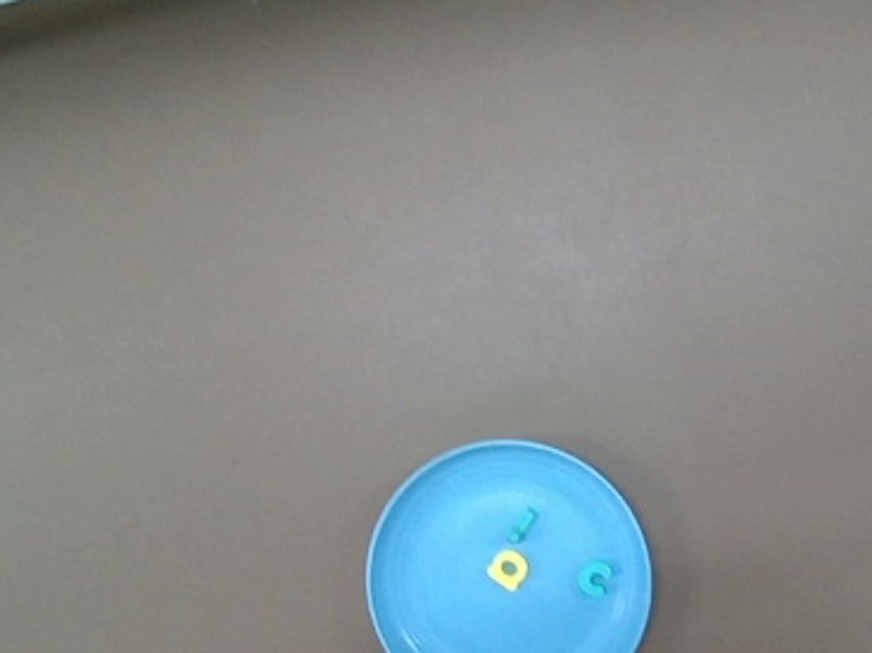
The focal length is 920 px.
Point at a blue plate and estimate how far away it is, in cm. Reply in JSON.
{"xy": [509, 556], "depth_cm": 65.1}
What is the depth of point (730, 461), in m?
0.646
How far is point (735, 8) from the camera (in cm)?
63.5
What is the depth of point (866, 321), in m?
0.636
